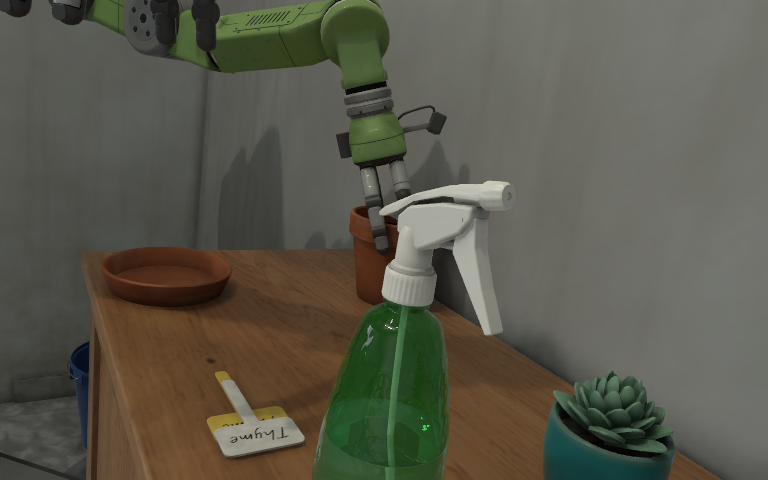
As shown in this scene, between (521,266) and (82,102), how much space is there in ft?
4.874

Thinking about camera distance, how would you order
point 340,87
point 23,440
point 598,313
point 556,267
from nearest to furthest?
point 598,313 → point 556,267 → point 340,87 → point 23,440

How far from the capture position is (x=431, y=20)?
839 millimetres

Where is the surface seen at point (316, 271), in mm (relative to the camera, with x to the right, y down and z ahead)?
(-99, 46, 854)

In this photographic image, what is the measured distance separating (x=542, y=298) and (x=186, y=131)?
148.6cm

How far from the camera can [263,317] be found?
66.4 cm

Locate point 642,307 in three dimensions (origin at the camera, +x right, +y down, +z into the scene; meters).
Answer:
(0.246, 0.064, 0.557)

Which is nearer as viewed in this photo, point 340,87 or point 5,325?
point 340,87

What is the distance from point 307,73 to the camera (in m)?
1.201

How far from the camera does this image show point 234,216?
1614mm

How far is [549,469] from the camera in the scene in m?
0.406

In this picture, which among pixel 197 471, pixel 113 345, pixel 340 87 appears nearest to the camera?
pixel 197 471

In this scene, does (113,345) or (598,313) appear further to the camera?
(598,313)

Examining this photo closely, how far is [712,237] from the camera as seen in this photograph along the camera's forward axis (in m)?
0.500

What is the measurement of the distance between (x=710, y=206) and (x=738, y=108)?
83 millimetres

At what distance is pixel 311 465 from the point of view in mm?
420

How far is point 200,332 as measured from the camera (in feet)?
1.979

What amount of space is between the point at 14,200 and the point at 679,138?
1.736 m

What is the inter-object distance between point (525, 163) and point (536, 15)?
16.8 centimetres

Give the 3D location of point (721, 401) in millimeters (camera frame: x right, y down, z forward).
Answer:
(285, 136, 494)

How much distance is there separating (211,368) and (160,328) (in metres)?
0.099

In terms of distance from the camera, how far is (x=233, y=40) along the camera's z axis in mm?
743

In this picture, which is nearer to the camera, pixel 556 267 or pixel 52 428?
pixel 556 267
